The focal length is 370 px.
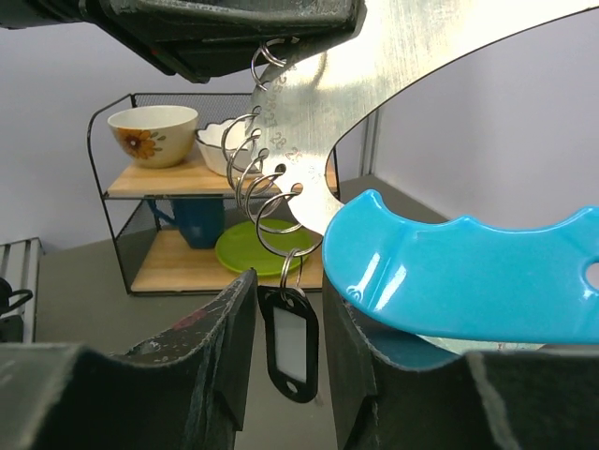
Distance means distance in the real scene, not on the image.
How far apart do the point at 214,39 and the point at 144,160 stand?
39.0 centimetres

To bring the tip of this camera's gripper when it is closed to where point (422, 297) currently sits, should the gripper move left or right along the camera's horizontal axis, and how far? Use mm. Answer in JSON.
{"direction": "right", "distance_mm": 31}

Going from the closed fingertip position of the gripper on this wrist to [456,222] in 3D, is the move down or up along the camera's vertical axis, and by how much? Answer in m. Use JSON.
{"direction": "up", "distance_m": 0.021}

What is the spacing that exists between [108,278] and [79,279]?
43 mm

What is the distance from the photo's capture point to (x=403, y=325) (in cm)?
8.2

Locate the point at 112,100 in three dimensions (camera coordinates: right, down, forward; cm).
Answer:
(-30.9, -21.1, 60.3)

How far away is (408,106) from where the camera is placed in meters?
0.79

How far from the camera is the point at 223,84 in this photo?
67.7 cm

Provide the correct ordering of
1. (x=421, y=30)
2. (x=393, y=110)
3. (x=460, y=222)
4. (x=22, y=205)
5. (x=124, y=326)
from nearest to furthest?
(x=460, y=222) → (x=421, y=30) → (x=124, y=326) → (x=22, y=205) → (x=393, y=110)

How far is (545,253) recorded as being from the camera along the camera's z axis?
0.235 ft

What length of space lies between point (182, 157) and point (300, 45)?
42.1 cm

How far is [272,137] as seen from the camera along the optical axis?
11.8 cm

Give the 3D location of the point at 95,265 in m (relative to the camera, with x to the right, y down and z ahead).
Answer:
(-0.326, 0.060, 0.583)

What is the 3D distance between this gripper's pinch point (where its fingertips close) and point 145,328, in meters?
0.40

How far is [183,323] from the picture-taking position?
3.65 inches

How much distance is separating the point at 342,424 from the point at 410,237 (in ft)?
0.17

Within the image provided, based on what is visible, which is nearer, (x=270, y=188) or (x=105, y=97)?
(x=270, y=188)

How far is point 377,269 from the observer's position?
0.09m

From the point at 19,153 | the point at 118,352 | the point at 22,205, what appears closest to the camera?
the point at 118,352

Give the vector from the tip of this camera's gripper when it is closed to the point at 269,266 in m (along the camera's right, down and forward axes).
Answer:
(-0.042, 0.038, 0.404)

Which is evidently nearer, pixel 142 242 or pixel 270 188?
pixel 270 188

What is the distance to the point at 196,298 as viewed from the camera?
0.53m

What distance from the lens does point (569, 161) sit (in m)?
0.54

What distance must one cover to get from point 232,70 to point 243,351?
112 mm

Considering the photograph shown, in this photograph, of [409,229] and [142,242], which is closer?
[409,229]

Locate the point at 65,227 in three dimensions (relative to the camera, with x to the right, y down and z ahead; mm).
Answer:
(-427, -1, 662)
